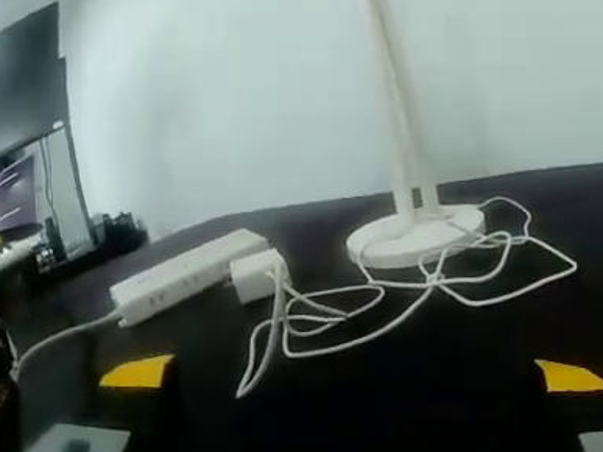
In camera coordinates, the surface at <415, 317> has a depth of nineteen centimetres.
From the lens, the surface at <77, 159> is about two hundred nineteen centimetres away.
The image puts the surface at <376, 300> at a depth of twenty-three centimetres.
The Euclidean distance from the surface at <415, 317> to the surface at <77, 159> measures two hundred eighty-three centimetres.
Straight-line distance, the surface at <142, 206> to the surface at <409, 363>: one hundred fifty-seven centimetres.
